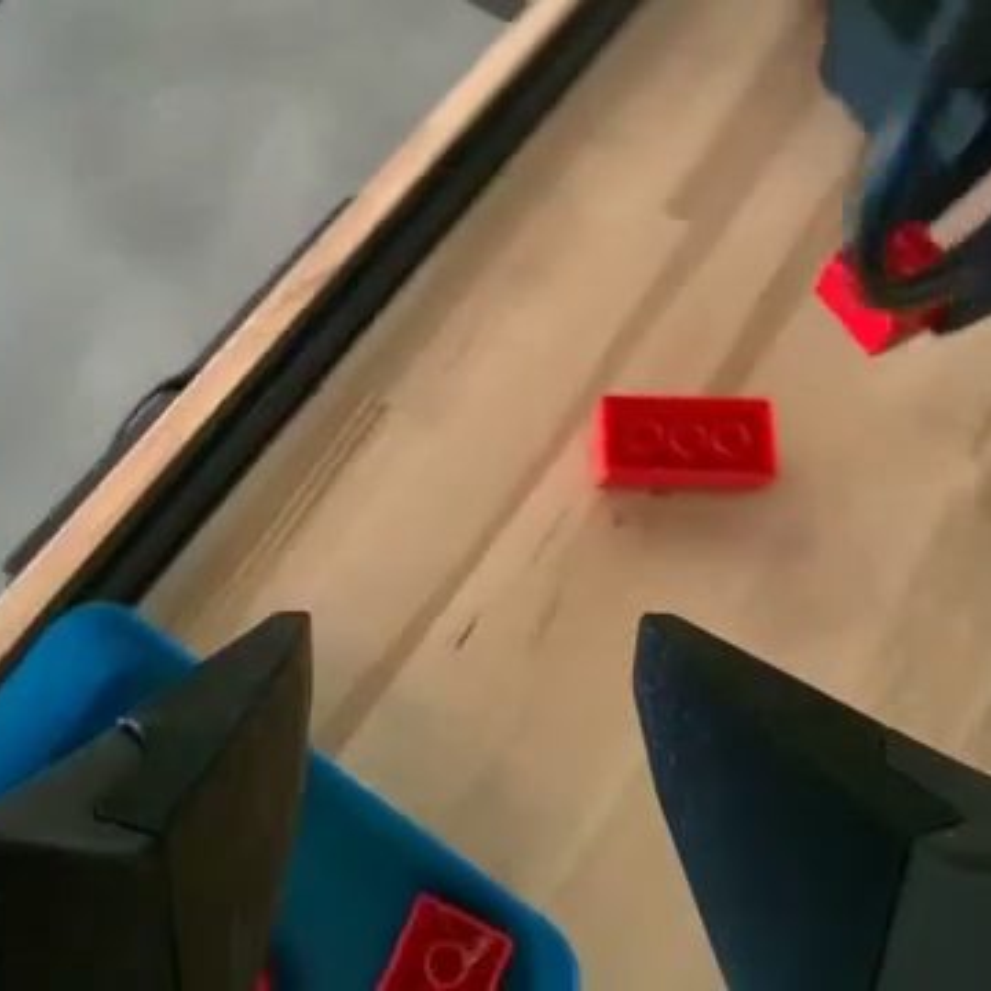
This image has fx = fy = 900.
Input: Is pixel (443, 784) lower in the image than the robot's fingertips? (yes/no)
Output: Yes.
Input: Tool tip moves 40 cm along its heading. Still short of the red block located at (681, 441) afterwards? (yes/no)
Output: no
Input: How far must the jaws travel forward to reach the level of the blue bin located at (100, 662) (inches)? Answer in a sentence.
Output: Along the gripper's pointing direction, the blue bin located at (100, 662) lies ahead of the fingertips by 6.7 in.
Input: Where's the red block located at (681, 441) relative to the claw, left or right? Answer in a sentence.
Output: With the gripper as reference, the red block located at (681, 441) sits to the right.
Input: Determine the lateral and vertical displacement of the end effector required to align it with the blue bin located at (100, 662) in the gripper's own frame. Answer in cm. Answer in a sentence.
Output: To center the blue bin located at (100, 662) on the tool axis, the gripper moves 11.6 cm to the left and 9.9 cm down.
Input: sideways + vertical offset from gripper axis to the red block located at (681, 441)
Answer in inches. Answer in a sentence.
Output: To center the red block located at (681, 441) on the tool axis, the gripper moves 3.7 in to the right and 1.5 in down.
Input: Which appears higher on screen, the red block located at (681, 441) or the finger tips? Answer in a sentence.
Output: The red block located at (681, 441) is higher in the photo.
